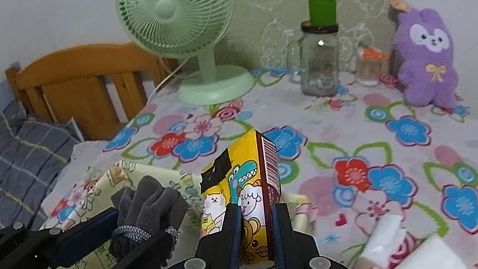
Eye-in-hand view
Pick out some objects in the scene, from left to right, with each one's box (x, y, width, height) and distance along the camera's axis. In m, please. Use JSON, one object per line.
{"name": "wooden headboard", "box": [6, 43, 161, 97], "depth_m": 0.818}
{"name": "glass jar", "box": [287, 22, 52, 75], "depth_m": 0.478}
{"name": "glass jar", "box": [355, 43, 33, 44], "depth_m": 0.506}

